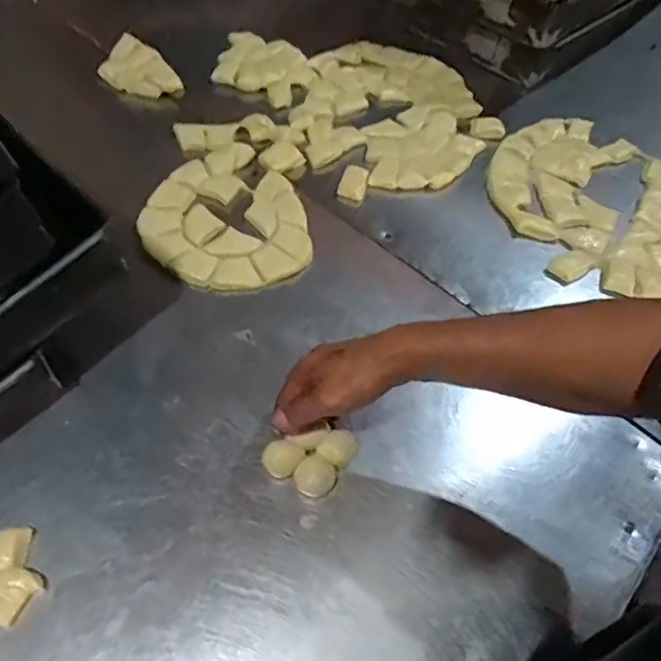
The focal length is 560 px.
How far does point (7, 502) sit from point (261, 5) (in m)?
1.036

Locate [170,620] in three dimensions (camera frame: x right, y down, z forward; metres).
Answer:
(-0.121, 0.219, 0.425)

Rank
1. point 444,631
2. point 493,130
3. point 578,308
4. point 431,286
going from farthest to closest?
point 493,130, point 431,286, point 444,631, point 578,308

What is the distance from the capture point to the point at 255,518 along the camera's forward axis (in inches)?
18.62

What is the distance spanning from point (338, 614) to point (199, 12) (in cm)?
118.1

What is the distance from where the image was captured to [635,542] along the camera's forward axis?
1.569ft

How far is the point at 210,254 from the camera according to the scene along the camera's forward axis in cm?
62.0

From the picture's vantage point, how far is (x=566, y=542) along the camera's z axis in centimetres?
47.6

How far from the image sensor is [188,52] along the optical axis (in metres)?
1.252

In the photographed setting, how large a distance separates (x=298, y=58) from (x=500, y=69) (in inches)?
12.15

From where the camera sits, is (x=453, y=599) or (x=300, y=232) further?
(x=300, y=232)

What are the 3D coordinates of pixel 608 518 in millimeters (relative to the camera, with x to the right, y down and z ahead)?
(242, 164, 489)

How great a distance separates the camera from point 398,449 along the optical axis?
0.511 meters

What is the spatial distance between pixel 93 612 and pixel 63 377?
208 mm

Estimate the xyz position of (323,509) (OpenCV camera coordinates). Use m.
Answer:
(-0.006, 0.152, 0.477)

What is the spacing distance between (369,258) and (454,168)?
179 mm

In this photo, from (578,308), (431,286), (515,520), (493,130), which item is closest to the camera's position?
(578,308)

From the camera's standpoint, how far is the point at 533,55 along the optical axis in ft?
2.665

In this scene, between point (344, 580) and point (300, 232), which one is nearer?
point (344, 580)

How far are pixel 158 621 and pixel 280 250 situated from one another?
37.9cm

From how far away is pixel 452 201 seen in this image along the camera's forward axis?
2.256 ft

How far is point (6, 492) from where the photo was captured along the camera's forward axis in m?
0.475

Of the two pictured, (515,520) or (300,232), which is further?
(300,232)
